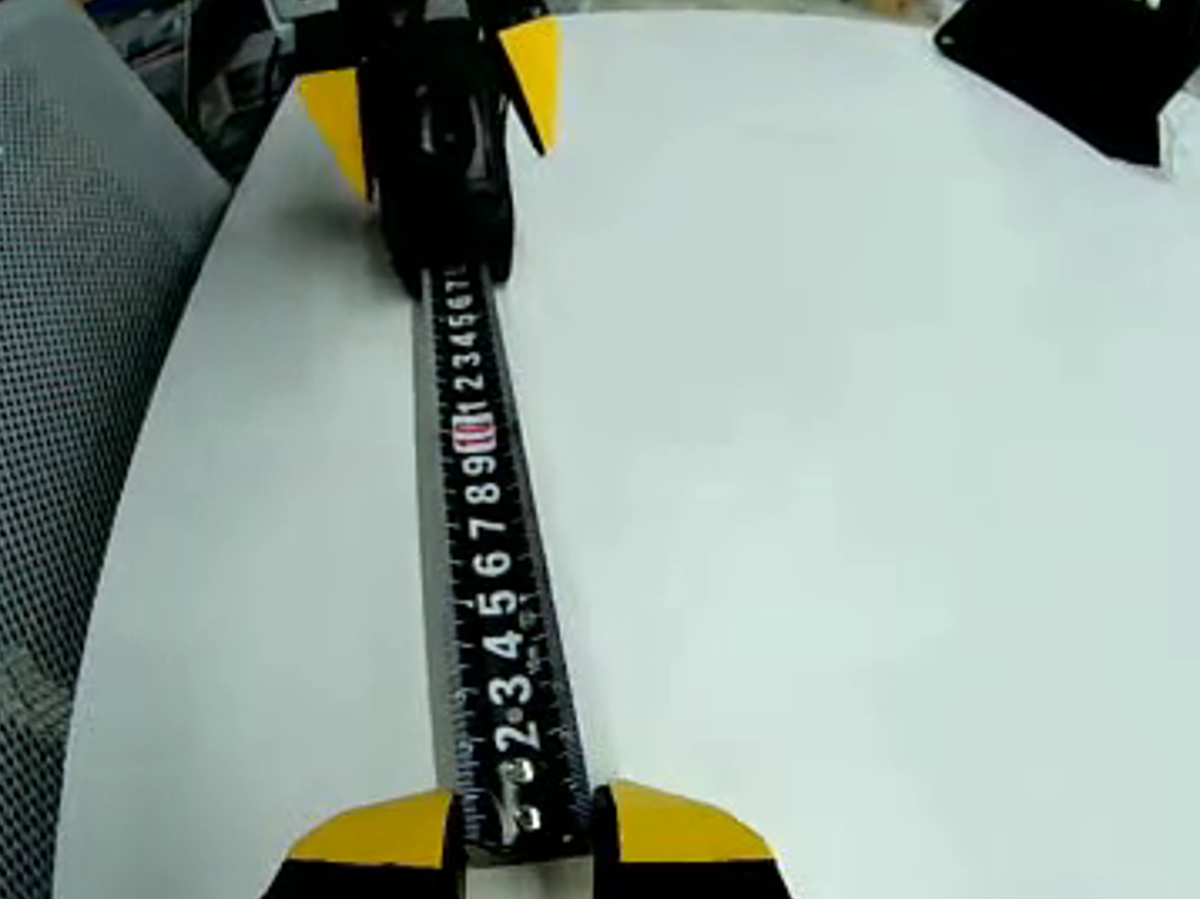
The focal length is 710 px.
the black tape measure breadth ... 2.4cm
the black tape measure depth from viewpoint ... 12.0cm
